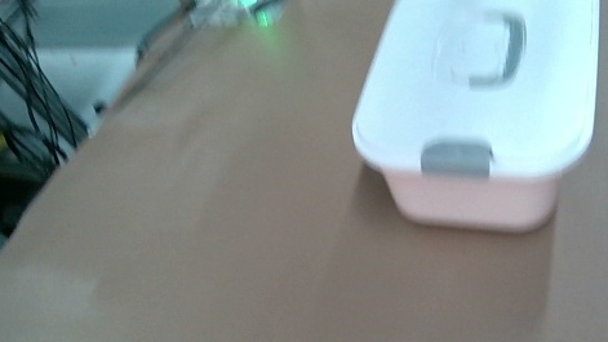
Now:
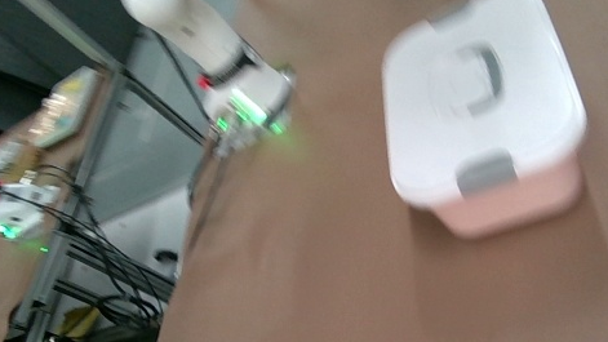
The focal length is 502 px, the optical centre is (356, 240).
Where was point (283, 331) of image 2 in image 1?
[176, 238]
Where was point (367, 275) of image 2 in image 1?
[289, 215]
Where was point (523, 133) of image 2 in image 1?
[516, 130]
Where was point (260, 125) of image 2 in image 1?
[246, 8]
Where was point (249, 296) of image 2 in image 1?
[157, 186]
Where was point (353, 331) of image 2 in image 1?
[249, 268]
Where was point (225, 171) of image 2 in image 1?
[188, 41]
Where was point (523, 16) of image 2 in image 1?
[572, 2]
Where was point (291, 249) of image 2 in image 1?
[222, 155]
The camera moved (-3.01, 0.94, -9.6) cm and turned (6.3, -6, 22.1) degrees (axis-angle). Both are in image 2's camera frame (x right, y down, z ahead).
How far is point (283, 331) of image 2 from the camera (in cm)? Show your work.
In image 1: (176, 238)
Lens distortion: small
Corrected for the turn = (176, 238) rotated by (-6.3, 6, -22.1) degrees = (253, 348)
Shift in x = 253 - 283 = -30 px
Pixels from centre = 253 - 356 = -103 px
Depth = (focal length × move right - pixels from centre × move ahead) / shift = (502 × (-3.01) - (-103) × (-9.6)) / (-30) = (-1511.02 - 988.8) / (-30) = -2499.82 / (-30) = 83.3 cm
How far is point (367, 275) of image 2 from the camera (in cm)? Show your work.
In image 1: (289, 215)
Lens distortion: small
Corrected for the turn = (289, 215) rotated by (-6.3, 6, -22.1) degrees = (347, 286)
Shift in x = 347 - 367 = -20 px
Pixels from centre = 347 - 356 = -9 px
Depth = (focal length × move right - pixels from centre × move ahead) / shift = (502 × (-3.01) - (-9) × (-9.6)) / (-20) = (-1511.02 - 86.4) / (-20) = -1597.42 / (-20) = 79.9 cm
